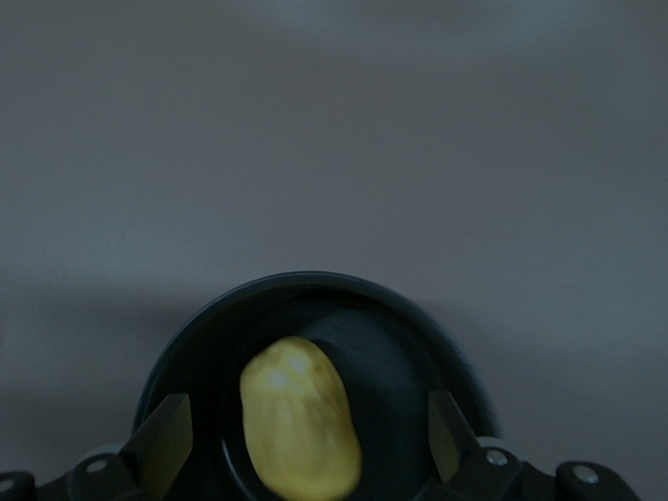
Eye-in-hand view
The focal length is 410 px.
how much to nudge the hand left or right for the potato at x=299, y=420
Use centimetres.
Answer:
left by 0.8 centimetres
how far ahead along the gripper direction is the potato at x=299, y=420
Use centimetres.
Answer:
4.1 centimetres
